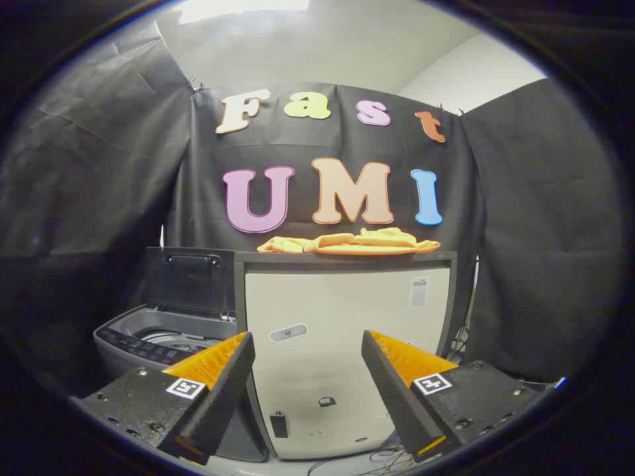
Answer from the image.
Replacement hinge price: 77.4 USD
Work out how far point <338, 207> is from the camera's viewpoint. I need it in centimetres.
About 83.9 cm.
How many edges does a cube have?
A cube has twelve edges.
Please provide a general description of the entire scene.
A two-fingered gripper faces a pale cabinet-like unit with a yellow-orange cloth item lying on top, and a dark top-loading washing machine with its lid raised stands to the left. Black fabric covers the surrounding walls, and colorful letters spelling "Fast UMI" hang on it. The view is circular and distorted, as through a fisheye lens.
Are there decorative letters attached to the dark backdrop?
Yes, decorative letters are attached to the dark backdrop.
depth of point <136, 237> relative to point <385, 248>, how much more
I need it in centimetres.
About 25.2 cm.
Which is the more faraway one, the white cabinet at <346, 357> or point <161, 210>?
Point <161, 210>.
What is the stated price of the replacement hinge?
77.4 USD
Which of these two is further from the camera: point <208, 189>, point <333, 382>?
Point <208, 189>.
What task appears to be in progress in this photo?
The gripper appears to be positioned to handle household items near a washing machine, although it is not holding anything yet.
